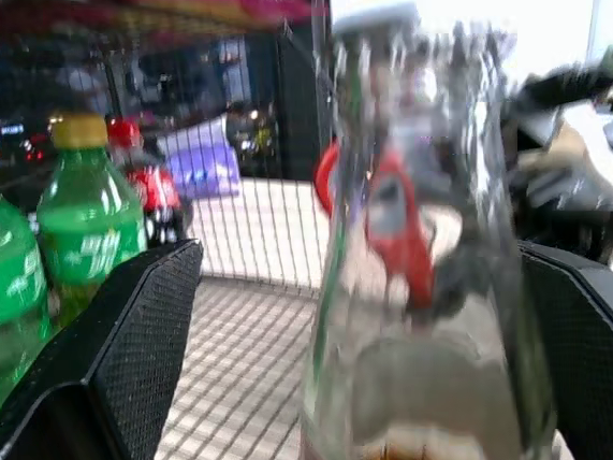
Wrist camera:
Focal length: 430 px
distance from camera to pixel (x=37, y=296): 0.224 m.
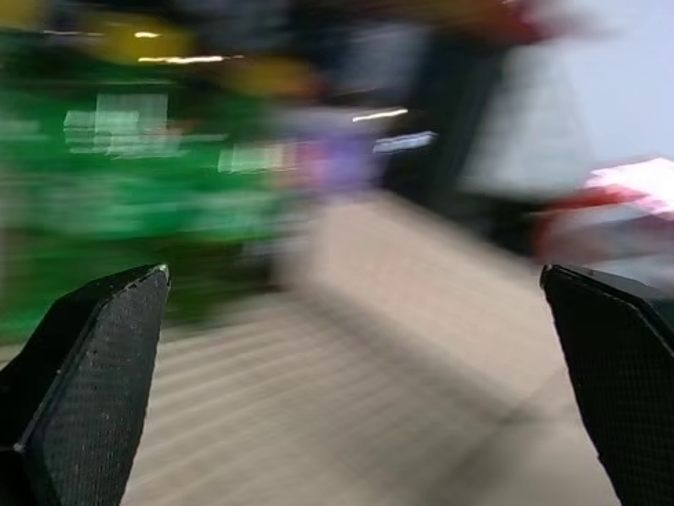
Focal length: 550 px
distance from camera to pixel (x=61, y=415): 0.060 m.
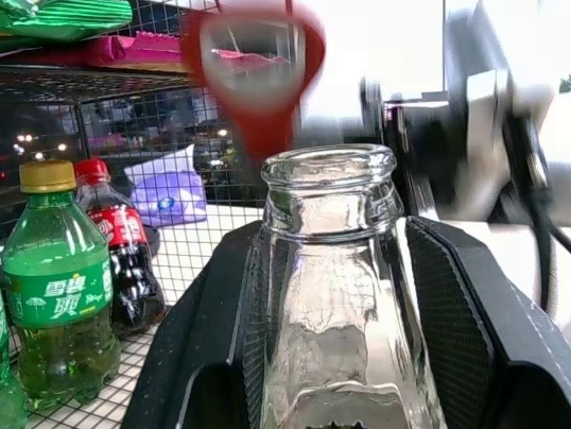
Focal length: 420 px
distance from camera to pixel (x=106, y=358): 0.297 m.
